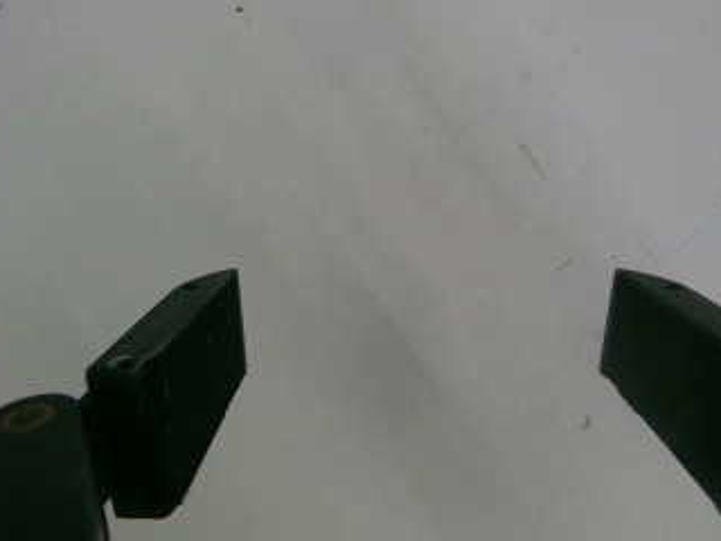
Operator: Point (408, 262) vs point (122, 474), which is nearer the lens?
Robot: Point (122, 474)
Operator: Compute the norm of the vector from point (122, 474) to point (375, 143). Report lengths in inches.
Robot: 5.3 inches
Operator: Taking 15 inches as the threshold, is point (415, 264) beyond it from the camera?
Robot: No
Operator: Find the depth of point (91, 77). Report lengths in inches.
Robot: 6.8 inches
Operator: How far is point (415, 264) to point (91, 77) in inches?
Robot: 5.2 inches
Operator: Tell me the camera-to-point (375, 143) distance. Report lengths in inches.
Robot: 6.9 inches
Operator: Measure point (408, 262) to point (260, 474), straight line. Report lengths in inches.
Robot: 3.5 inches
